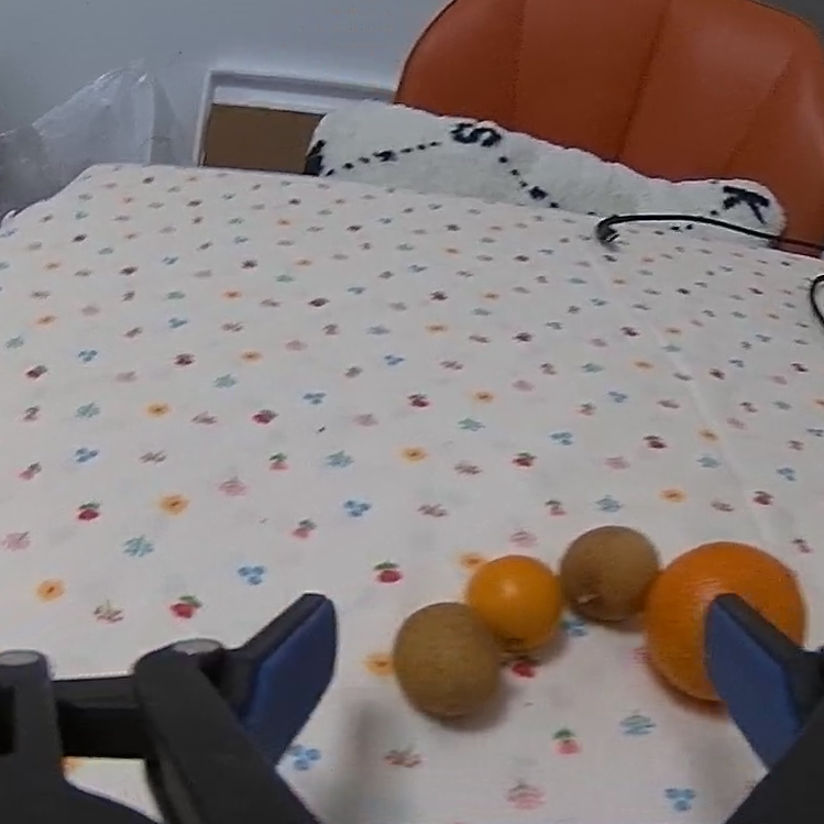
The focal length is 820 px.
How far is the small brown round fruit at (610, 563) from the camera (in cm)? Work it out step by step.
True size ≈ 2.7 cm
Edge pixels: (585, 618), (627, 528)
Apparent size = √((627 − 585)² + (618 − 528)²) = 99 px
Distance from the camera = focal length × true size ÷ apparent size = 820 × 2.7 ÷ 99 = 22.4 cm
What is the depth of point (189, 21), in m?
1.400
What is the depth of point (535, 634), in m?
0.197
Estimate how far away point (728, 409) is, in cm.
33.3
